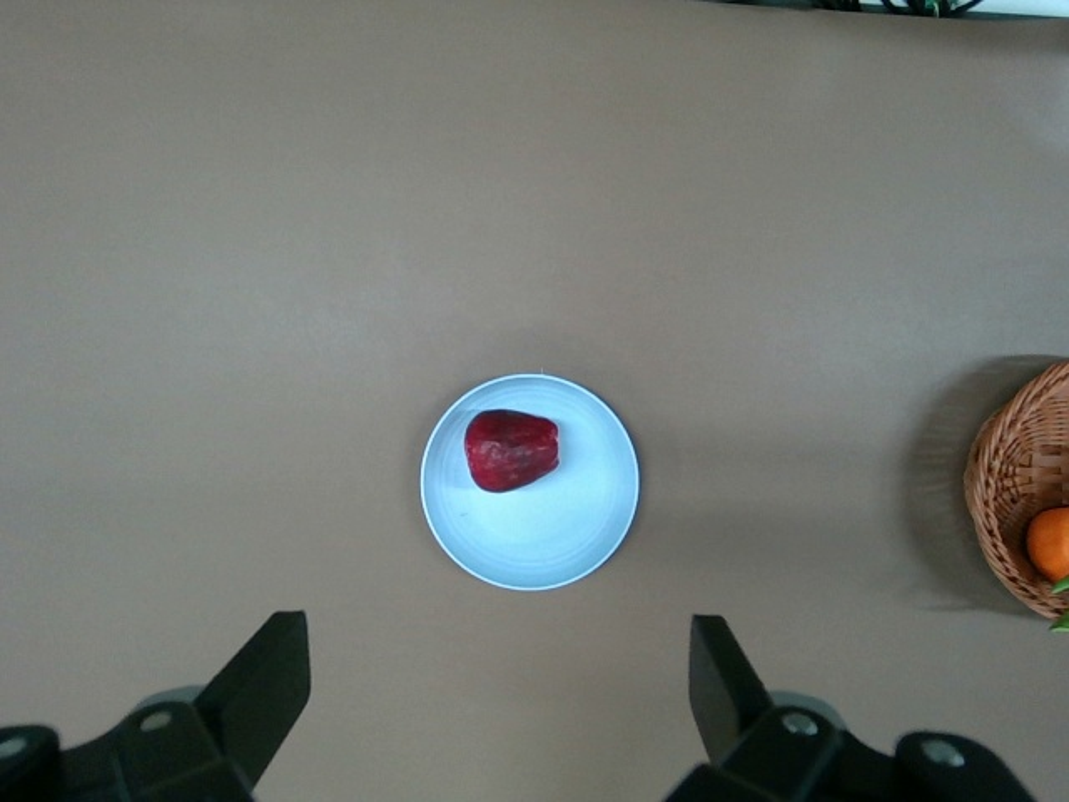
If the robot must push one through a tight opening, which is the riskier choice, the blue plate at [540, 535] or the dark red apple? The blue plate
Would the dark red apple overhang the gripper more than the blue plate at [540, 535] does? No
